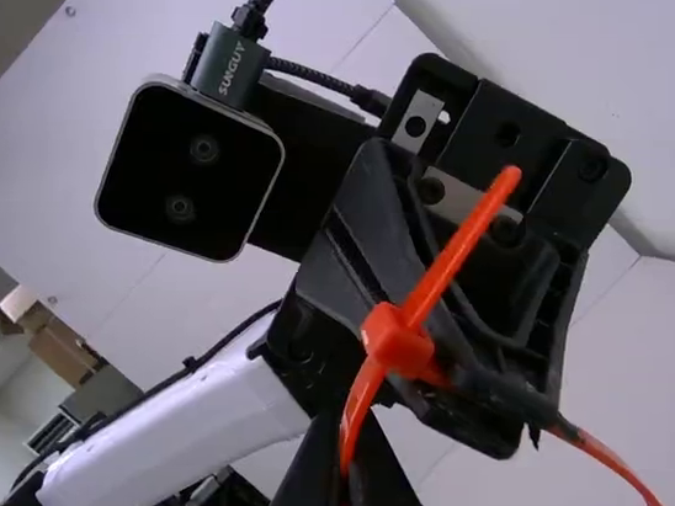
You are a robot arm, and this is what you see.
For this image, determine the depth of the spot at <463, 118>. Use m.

0.13 m from the camera.

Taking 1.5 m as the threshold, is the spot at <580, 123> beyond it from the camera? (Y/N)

N

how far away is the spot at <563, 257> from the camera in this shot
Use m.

Somewhere near 0.12 m.

